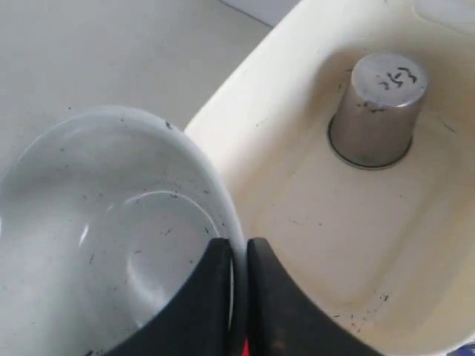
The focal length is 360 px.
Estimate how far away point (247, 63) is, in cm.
23.3
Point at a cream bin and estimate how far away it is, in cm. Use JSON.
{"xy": [312, 215], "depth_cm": 32.5}
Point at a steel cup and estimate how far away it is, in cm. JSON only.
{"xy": [378, 107], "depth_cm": 28.2}
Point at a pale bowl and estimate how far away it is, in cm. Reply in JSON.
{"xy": [103, 222], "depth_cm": 16.1}
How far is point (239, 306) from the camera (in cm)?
9.9
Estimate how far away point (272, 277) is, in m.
0.091
